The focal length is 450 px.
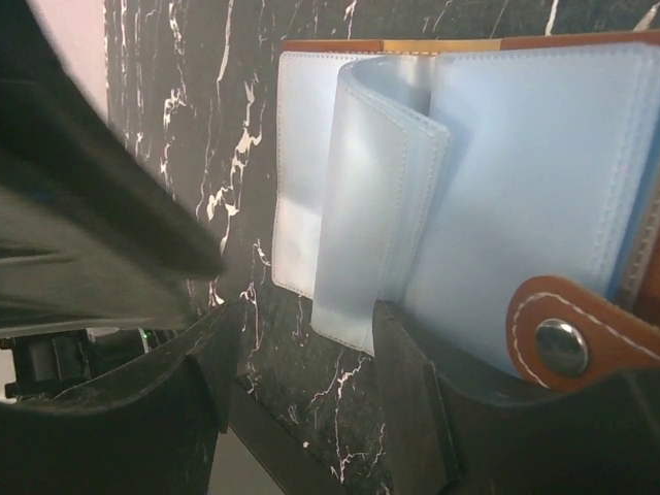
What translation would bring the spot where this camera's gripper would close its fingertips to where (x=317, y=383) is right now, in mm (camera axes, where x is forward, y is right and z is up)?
(63, 8, -45)

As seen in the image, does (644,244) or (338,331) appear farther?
(338,331)

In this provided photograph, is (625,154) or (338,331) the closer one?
(625,154)

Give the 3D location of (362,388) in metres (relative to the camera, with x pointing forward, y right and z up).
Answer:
(0.183, 0.013, -0.058)

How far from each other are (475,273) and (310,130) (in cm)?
8.0

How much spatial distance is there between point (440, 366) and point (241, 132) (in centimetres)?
18.9

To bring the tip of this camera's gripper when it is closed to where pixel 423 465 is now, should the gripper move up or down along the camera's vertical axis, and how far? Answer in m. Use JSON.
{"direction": "down", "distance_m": 0.023}

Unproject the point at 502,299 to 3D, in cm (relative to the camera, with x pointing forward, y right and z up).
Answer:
(10.6, 4.0, -1.2)

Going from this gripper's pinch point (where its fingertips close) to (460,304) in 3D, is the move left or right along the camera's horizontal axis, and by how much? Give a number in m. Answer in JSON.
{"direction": "right", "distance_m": 0.048}

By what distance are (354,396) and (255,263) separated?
9.9cm

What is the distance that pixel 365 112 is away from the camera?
129 mm

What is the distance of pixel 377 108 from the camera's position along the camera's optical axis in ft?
0.409

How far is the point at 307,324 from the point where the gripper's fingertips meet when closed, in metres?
0.065

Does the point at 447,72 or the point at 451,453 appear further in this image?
the point at 447,72

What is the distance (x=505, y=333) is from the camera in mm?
97

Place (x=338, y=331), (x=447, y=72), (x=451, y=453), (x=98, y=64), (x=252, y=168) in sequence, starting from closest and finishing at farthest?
(x=451, y=453)
(x=447, y=72)
(x=338, y=331)
(x=252, y=168)
(x=98, y=64)

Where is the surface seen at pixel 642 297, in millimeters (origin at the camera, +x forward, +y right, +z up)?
(81, 56, -9)

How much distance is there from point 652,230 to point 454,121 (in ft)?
0.156

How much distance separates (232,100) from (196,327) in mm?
166

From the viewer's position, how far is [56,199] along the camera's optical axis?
0.110 m

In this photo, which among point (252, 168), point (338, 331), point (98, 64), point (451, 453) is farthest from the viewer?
point (98, 64)

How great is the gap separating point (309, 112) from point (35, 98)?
0.084 m

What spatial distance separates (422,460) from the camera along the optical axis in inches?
3.36

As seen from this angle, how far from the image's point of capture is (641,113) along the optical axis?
7.9 centimetres

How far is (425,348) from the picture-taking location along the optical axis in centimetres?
9.7

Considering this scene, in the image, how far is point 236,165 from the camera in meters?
0.252

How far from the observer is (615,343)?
0.074m
